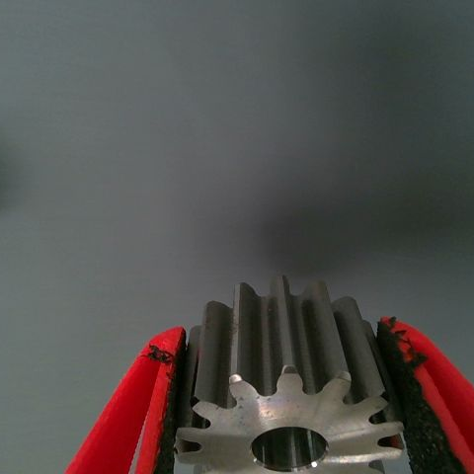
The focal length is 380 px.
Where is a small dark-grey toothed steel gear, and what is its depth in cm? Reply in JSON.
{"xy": [282, 394], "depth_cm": 7.4}
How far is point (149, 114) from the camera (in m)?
0.136
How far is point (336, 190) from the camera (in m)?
0.156
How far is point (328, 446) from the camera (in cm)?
8.2
